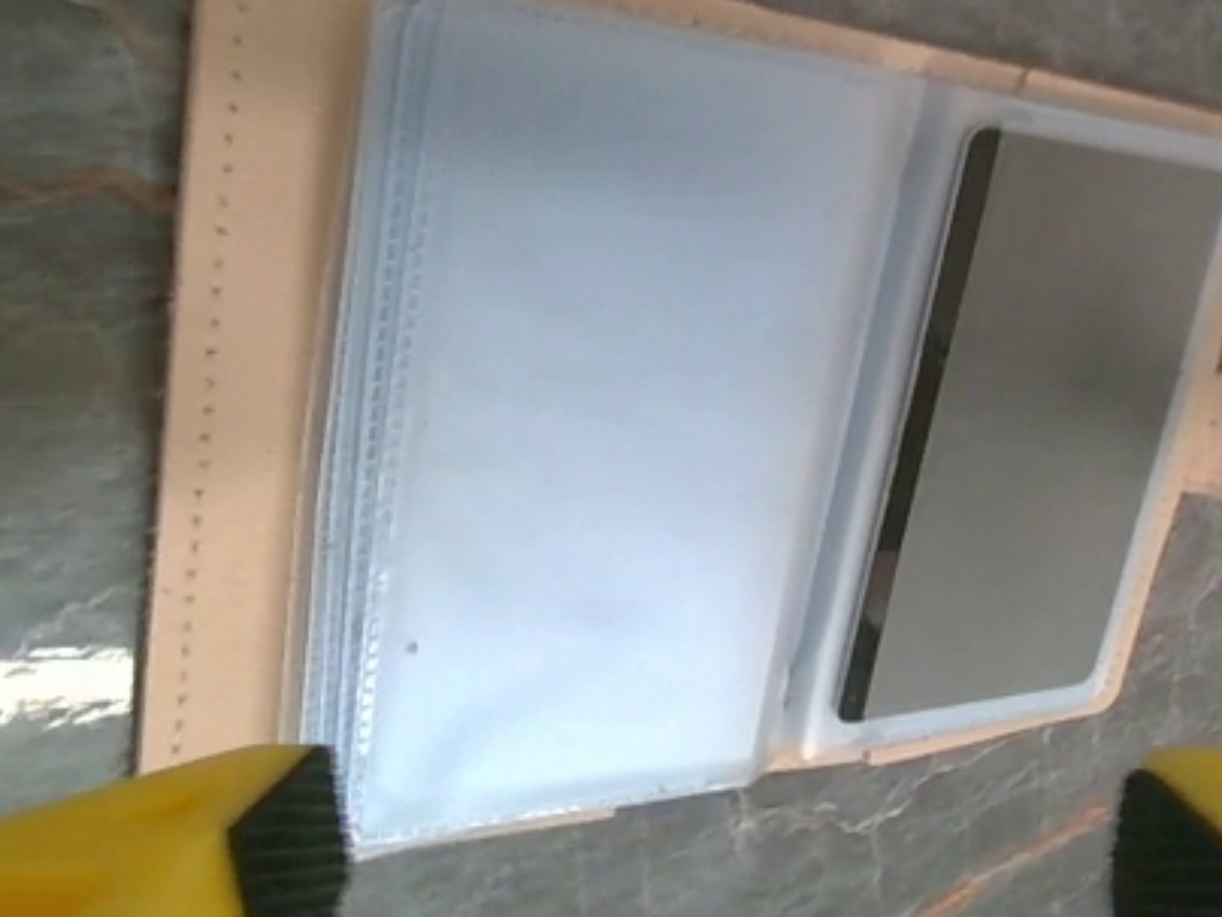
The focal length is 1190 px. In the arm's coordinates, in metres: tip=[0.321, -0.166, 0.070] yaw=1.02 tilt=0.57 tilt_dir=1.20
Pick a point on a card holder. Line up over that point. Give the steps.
Card holder: at (715, 400)
Spot straight below the gripper: (488, 541)
Error right in the picture ≈ 0.030 m
Error up in the picture ≈ 0.011 m
Picture right, in the arm's axes = (cos(yaw), sin(yaw)) = (cos(1.02), sin(1.02)) = (0.523, 0.852)
Picture up, in the arm's axes = (-sin(yaw), cos(yaw)) = (-0.852, 0.523)
Move = error right * picture right + error up * picture up = 0.030 * (0.523, 0.852) + 0.011 * (-0.852, 0.523) = (0.006, 0.031) m
Target = tip + move = (0.321, -0.166) + (0.006, 0.031) = (0.327, -0.135) m
Length of the move = sqrt(0.006^2 + 0.031^2) = 0.032 m
Lined up already (within 0.02 m)? 0.032 >= 0.02, so no
